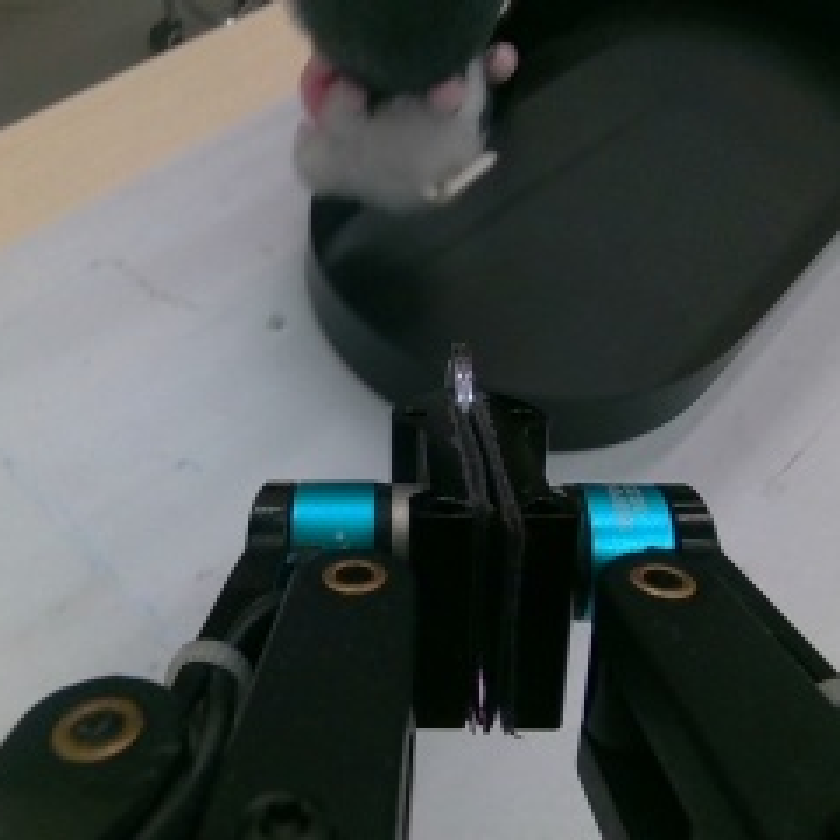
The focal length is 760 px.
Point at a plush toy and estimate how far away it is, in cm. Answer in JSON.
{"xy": [407, 64], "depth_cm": 18.7}
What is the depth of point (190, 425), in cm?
23.2
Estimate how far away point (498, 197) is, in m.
0.290
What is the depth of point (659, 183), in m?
0.298
